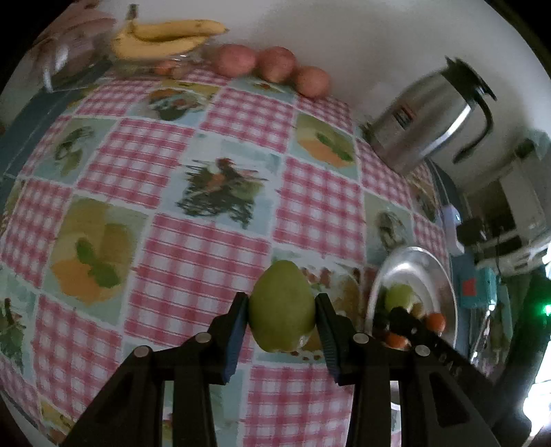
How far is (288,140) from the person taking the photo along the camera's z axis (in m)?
0.28

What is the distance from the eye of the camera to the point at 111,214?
16.7 centimetres

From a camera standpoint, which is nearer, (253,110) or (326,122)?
(253,110)

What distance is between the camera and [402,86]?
1.042 ft

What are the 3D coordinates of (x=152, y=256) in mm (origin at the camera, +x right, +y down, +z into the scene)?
(-119, 14, 173)

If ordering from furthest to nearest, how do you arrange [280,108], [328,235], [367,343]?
1. [280,108]
2. [328,235]
3. [367,343]

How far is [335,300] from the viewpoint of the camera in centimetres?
22.4

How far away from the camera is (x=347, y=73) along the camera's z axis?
12.79 inches

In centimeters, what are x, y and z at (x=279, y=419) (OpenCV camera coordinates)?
(0.0, 17.8, 15.6)

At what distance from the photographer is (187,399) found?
0.04 metres

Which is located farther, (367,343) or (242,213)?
(242,213)

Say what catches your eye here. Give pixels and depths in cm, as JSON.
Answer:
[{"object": "smooth green mango", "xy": [281, 309], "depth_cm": 9.9}, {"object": "steel thermos jug", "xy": [420, 120], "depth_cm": 25.2}]

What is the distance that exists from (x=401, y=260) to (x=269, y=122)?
0.892ft

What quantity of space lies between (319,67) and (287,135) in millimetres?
227

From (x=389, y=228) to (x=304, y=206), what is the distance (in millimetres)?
146

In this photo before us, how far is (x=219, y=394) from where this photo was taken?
151 millimetres

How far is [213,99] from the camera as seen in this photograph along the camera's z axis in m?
0.26

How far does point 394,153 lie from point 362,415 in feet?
1.33
